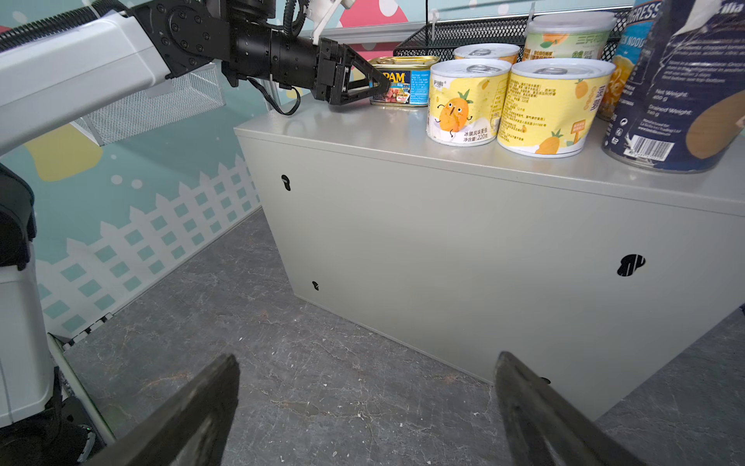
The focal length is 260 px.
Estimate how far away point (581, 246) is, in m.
0.232
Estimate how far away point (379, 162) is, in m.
0.283
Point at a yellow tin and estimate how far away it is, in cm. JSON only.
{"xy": [404, 70], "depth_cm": 34.7}
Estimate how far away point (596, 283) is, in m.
0.244
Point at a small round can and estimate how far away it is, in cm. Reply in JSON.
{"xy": [469, 83], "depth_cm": 23.5}
